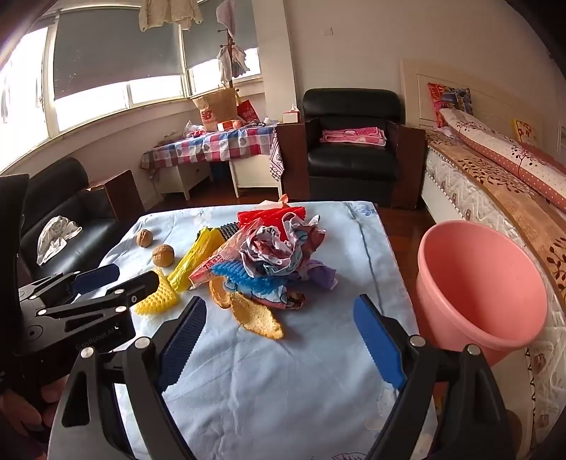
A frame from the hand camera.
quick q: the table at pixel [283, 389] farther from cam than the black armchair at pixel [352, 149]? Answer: No
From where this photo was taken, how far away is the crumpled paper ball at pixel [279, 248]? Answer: 0.180 meters
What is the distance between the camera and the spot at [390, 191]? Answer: 1.217 meters
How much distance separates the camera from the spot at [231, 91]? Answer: 1.525 meters
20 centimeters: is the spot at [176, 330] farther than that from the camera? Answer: No
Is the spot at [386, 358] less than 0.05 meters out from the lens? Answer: No
